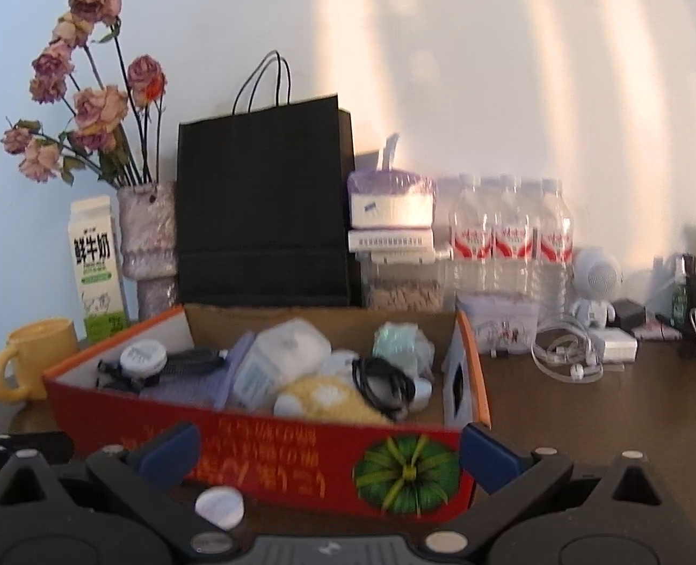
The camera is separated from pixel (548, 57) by 512 mm.
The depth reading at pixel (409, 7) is 535 mm.
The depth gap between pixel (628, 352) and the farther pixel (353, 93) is 166 mm.
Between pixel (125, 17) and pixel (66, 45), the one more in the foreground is pixel (66, 45).
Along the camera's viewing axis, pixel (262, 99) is 602 mm out.
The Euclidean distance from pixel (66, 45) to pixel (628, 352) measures 866 mm.
